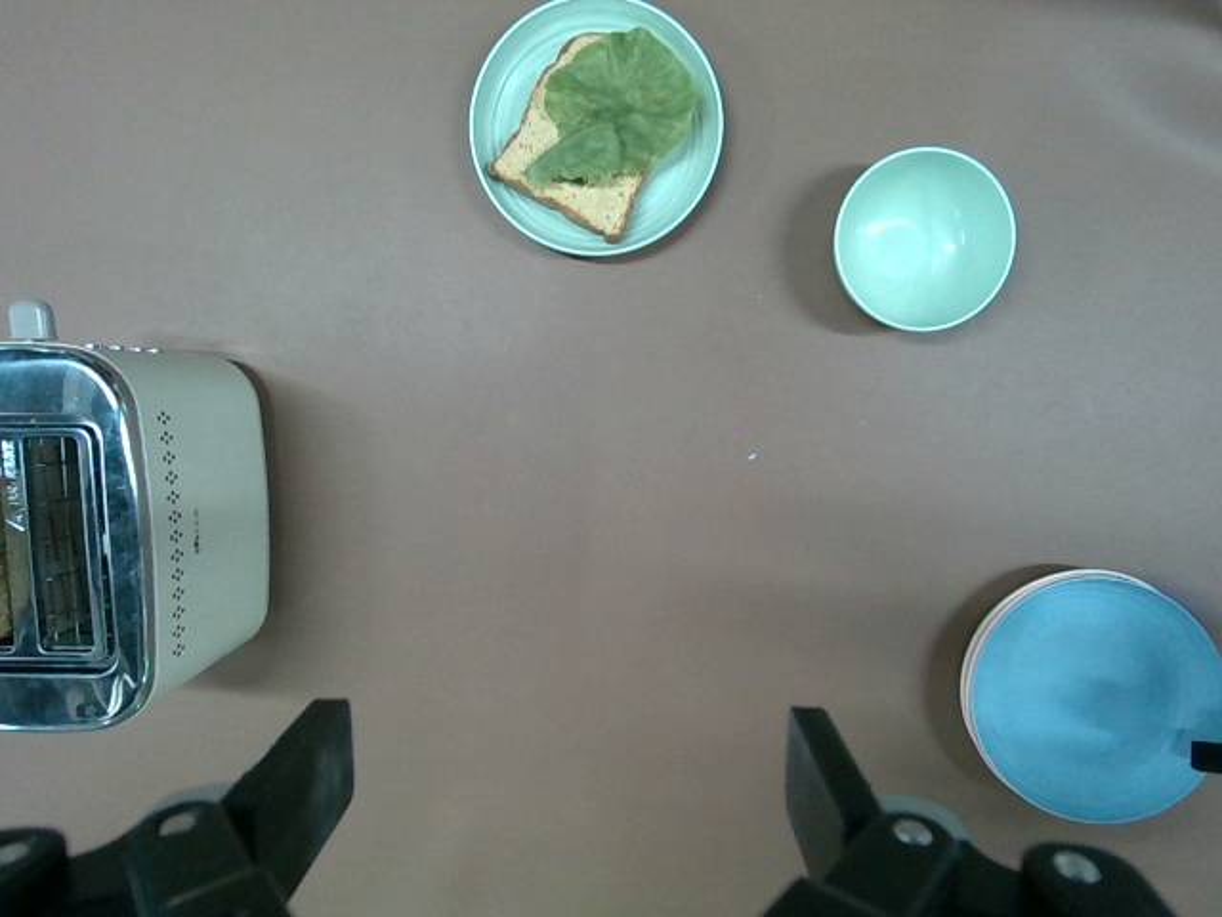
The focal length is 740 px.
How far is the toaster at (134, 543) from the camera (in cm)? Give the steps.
Physical span ~ 24.4 cm
Opposite edges: (134, 348), (134, 713)
Span in the image = 713 - 348 = 365 px
Depth = focal length * physical span / span in the image = 740 * 24.4 / 365 = 49.5 cm
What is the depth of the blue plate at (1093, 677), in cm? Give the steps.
Physical span ~ 21.0 cm
Opposite edges: (1091, 572), (1091, 822)
Span in the image = 822 - 572 = 250 px
Depth = focal length * physical span / span in the image = 740 * 21.0 / 250 = 62.2 cm
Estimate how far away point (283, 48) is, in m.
0.597
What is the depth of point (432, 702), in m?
0.650
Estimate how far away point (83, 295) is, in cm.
62.2
